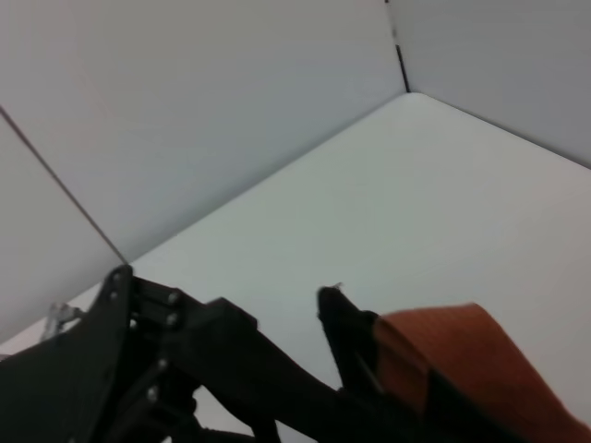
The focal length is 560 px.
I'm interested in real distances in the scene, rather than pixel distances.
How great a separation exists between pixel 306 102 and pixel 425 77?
13.7 centimetres

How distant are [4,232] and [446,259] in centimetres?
43.1

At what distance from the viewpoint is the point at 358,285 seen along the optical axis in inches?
18.67

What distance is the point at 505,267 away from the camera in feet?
1.434

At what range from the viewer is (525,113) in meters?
0.524

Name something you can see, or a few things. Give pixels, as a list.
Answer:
- strap (442,360)

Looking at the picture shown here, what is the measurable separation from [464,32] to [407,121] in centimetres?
11.9

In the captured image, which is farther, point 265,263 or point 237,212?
point 237,212

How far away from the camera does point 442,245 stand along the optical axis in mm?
474

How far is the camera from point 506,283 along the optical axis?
0.426 metres

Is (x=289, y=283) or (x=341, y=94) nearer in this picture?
(x=289, y=283)

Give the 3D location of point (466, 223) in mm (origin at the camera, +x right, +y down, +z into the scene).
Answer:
(142, 1, 483)

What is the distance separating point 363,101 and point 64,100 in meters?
0.340

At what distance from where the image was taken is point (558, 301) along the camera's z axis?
401mm

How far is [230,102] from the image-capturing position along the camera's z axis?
608 mm

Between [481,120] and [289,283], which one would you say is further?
[481,120]

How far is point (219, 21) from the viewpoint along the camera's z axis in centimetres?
55.7

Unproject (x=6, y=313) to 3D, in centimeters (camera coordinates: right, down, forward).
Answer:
(-32.1, 9.9, 61.4)
